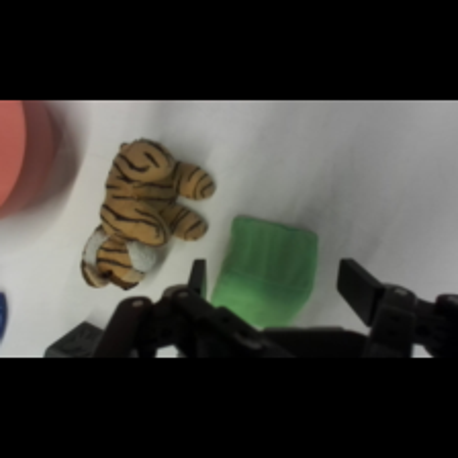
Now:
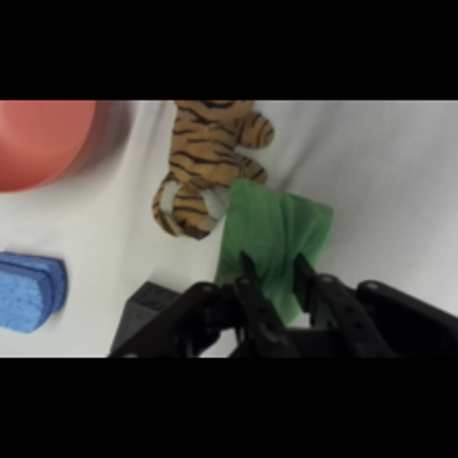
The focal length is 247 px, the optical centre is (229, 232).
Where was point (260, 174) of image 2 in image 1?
[197, 226]
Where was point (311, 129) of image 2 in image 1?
[253, 185]
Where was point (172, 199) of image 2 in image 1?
[96, 250]
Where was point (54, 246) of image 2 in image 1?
out of view
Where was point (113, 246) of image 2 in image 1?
[53, 284]
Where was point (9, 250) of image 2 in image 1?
out of view
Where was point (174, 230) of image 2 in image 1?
[94, 282]
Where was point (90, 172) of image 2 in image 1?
[36, 210]
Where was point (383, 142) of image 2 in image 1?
[324, 202]
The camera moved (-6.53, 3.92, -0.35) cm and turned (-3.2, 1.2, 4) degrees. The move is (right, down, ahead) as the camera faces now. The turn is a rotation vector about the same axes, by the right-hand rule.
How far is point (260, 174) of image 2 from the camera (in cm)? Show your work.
In image 1: (197, 226)
Lens distortion: small
Without the rotation = (197, 226) rotated by (3.2, -1.2, -4) degrees = (191, 215)
Shift in x = 191 - 260 = -69 px
Pixels from centre = 191 - 229 = -38 px
Depth = (focal length * move right - pixels from centre * move ahead) / shift = (247 * (-6.53) - (-38) * (-0.35)) / (-69) = (-1612.91 - 13.3) / (-69) = -1626.21 / (-69) = 23.6 cm
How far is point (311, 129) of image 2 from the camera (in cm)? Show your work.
In image 1: (253, 185)
Lens distortion: small
Without the rotation = (253, 185) rotated by (3.2, -1.2, -4) degrees = (244, 169)
Shift in x = 244 - 311 = -67 px
Pixels from centre = 244 - 229 = 15 px
Depth = (focal length * move right - pixels from centre * move ahead) / shift = (247 * (-6.53) - 15 * (-0.35)) / (-67) = (-1612.91 - (-5.25)) / (-67) = -1607.66 / (-67) = 24.0 cm
